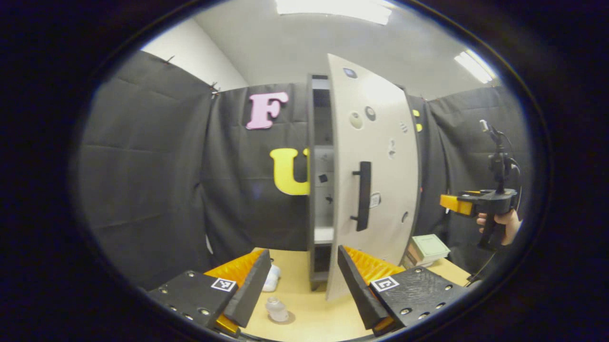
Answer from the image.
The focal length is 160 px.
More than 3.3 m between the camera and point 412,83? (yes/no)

no

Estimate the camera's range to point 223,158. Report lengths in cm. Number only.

93.4

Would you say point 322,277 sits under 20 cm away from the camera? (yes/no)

no

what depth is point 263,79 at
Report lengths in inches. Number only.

88.2

